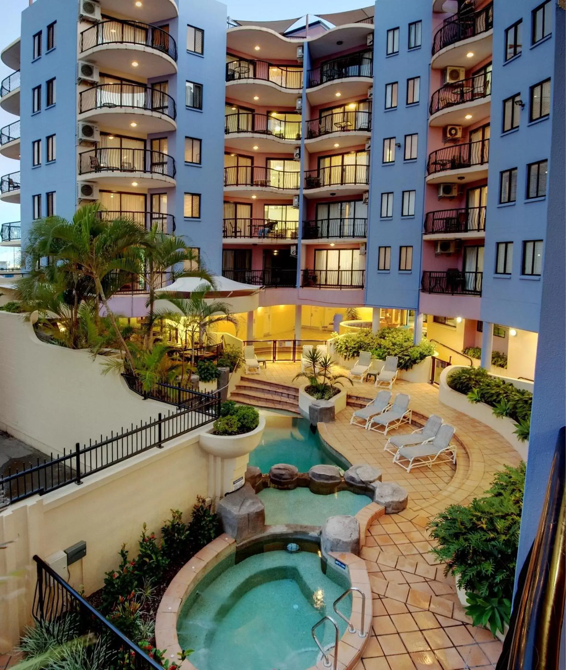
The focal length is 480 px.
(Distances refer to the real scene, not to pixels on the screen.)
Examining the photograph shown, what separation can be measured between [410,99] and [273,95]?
7287mm

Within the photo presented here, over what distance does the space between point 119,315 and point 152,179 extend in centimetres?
947

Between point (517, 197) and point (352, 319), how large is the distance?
14.2 m

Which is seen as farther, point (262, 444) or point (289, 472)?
point (262, 444)

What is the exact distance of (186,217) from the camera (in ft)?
75.8

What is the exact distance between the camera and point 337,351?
20828 mm

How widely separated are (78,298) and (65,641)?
928 centimetres

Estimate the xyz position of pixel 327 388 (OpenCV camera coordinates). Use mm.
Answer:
(1473, 1772, 15781)

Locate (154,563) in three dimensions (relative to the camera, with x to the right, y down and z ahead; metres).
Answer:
(-2.00, 3.57, 7.45)

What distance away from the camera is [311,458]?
12.9 meters

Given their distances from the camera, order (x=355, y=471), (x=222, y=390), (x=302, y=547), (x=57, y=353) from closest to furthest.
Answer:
(x=302, y=547) → (x=355, y=471) → (x=57, y=353) → (x=222, y=390)

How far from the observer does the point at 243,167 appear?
25.8 m

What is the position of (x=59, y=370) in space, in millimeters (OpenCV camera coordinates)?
(-5977, 950, 12773)

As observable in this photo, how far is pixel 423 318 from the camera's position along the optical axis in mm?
25375

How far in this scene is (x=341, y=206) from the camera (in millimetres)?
25781

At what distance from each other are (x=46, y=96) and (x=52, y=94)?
40cm

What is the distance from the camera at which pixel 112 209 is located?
22.8 metres

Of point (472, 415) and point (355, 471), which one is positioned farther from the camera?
point (472, 415)

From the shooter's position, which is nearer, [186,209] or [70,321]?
[70,321]

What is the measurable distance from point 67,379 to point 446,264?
16.4 meters

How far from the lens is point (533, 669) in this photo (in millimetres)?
1227

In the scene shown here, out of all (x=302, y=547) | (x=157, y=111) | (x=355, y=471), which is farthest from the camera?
(x=157, y=111)

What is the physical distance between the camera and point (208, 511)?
871 cm
